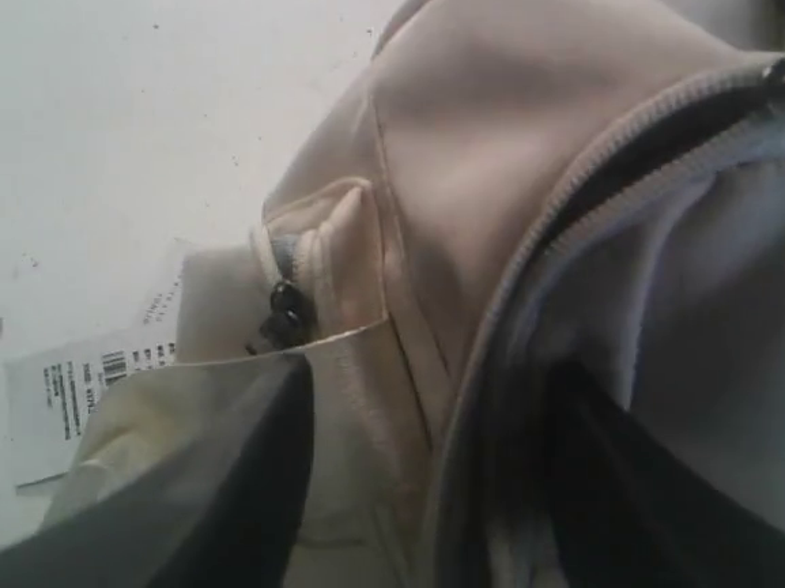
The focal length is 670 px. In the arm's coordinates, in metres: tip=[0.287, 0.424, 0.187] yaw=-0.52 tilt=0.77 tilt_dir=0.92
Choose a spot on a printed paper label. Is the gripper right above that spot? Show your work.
Printed paper label: pixel (82, 384)
Spot straight below the gripper: (370, 473)
Offset right in the picture ≈ -0.115 m
Offset up in the picture ≈ 0.031 m
Picture right, in the arm's axes = (cos(yaw), sin(yaw)) = (cos(-0.52), sin(-0.52)) = (0.868, -0.497)
Picture up, in the arm's axes = (-sin(yaw), cos(yaw)) = (0.497, 0.868)
Move = offset right × picture right + offset up × picture up = -0.115 × (0.868, -0.497) + 0.031 × (0.497, 0.868) = (-0.084, 0.084) m
New position = tip + move = (0.287, 0.424) + (-0.084, 0.084) = (0.203, 0.508) m
Length of the move = √((-0.084)² + 0.084²) = 0.119 m
Lined up (within 0.02 m)? 0.119 ≥ 0.02, so no
